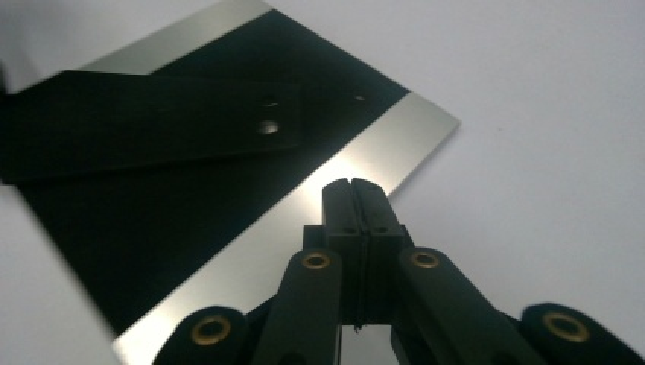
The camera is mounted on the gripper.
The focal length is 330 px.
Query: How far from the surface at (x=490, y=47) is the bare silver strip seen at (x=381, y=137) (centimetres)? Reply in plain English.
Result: roughly 9.9 centimeters
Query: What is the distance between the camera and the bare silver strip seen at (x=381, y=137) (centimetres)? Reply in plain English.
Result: Roughly 15.2 centimeters from the viewpoint.
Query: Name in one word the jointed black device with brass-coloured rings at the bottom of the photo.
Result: Gripper
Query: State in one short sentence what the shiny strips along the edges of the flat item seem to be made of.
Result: They seem to be made of metal.
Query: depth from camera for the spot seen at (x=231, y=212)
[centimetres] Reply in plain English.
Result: 12.7 centimeters.
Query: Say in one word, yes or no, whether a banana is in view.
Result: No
